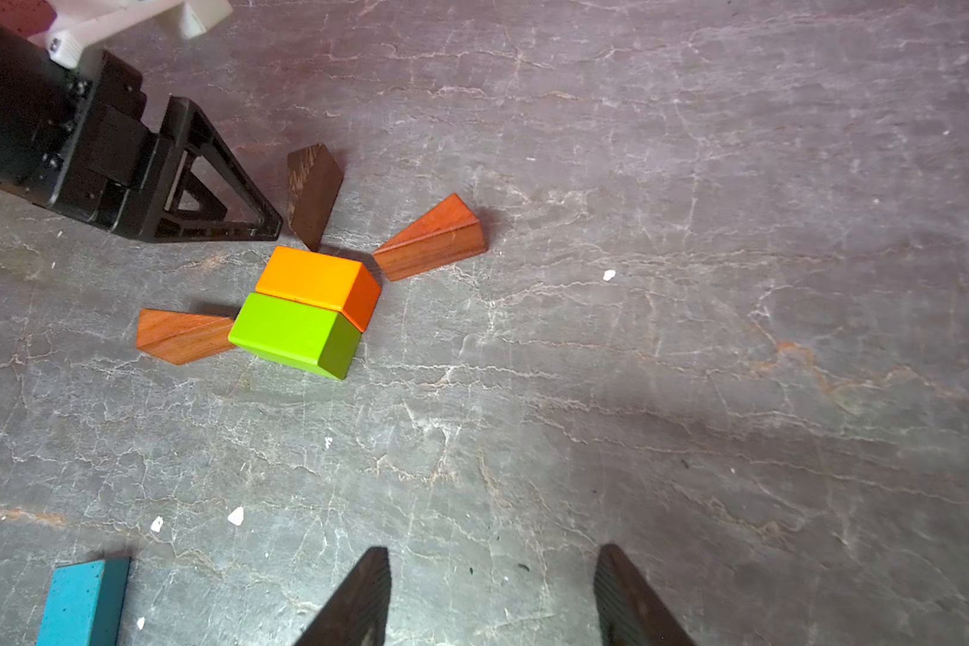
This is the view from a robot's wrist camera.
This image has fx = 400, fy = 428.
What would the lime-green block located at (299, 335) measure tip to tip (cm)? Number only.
6.7

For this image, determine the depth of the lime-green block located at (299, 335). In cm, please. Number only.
21.5

